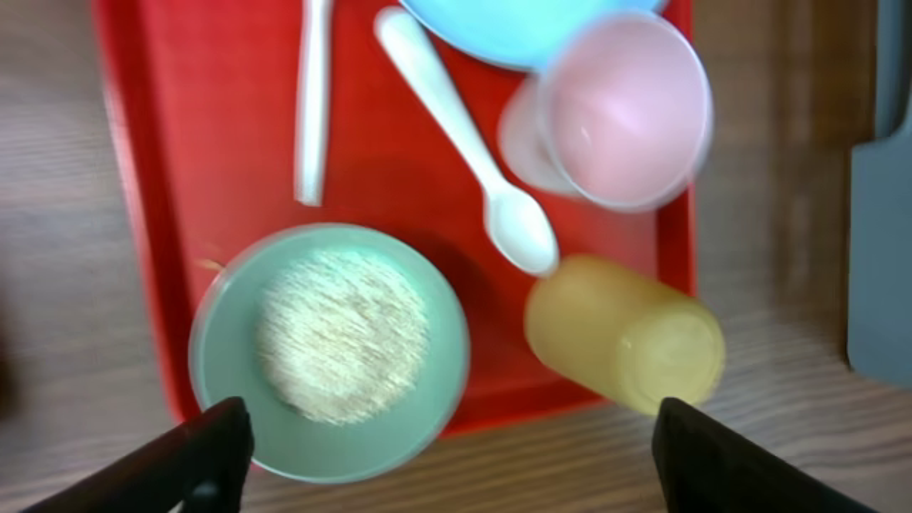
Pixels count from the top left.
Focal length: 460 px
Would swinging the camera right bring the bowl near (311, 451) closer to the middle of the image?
no
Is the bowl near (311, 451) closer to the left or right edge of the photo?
left
